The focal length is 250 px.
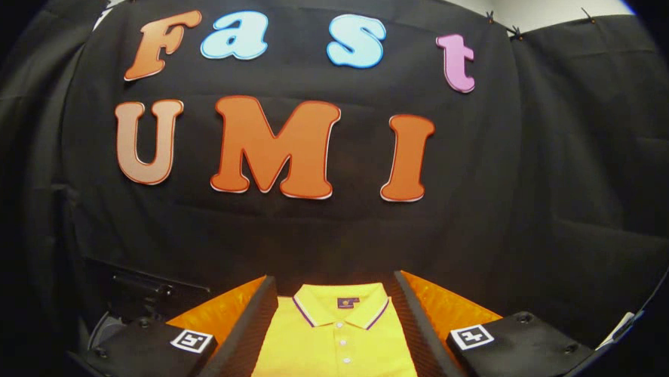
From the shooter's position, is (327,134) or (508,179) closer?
(327,134)

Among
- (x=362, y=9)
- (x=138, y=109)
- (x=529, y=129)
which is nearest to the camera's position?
(x=138, y=109)

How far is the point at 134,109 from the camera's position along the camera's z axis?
1.834 ft

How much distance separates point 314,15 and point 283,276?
96.1 cm

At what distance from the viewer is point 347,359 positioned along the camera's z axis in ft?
0.800

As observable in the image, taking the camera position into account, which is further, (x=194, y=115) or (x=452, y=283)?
(x=452, y=283)

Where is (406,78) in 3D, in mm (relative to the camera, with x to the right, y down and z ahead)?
(226, -390, 679)

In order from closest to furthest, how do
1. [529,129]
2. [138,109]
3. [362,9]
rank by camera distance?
[138,109] < [362,9] < [529,129]

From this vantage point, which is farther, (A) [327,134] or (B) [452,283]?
(B) [452,283]

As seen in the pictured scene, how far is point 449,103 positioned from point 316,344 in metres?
0.824

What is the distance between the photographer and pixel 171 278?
2.186 ft

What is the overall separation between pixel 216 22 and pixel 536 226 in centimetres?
145.0

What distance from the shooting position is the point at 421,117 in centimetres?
70.1

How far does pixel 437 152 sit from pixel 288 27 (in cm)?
66.1

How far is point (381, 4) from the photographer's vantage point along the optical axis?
0.639m

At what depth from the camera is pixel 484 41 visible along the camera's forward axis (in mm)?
710

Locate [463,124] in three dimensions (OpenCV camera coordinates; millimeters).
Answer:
(436, -245, 729)

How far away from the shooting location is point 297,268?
709 millimetres

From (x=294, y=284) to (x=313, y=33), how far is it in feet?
2.955

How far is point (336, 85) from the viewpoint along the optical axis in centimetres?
64.9

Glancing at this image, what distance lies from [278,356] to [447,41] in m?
1.092

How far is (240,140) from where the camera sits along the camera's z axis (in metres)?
0.625

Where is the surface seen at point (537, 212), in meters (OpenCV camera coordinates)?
(0.799, 0.120, 0.730)
